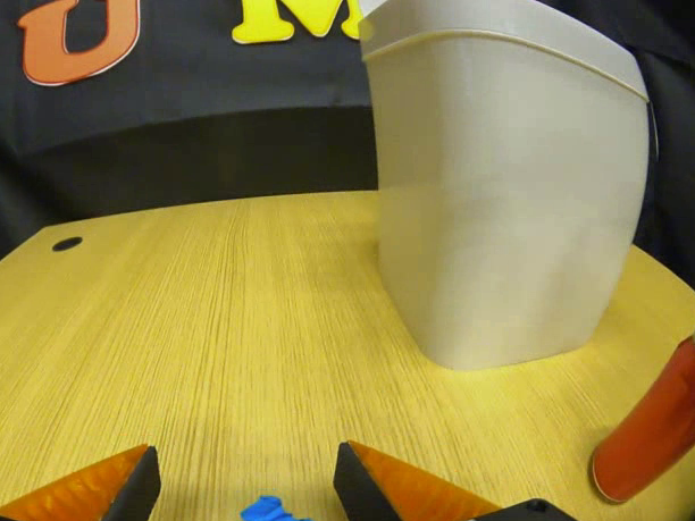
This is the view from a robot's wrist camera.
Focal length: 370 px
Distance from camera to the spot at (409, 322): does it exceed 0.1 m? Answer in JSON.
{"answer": true}
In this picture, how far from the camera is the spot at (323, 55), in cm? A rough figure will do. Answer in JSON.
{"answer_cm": 54}
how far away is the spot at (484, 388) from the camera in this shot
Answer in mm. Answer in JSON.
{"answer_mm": 221}
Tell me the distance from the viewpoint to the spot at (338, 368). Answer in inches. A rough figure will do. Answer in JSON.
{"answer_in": 9}
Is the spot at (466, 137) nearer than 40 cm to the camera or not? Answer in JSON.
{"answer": true}
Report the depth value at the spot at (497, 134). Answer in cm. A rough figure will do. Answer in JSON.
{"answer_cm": 16}
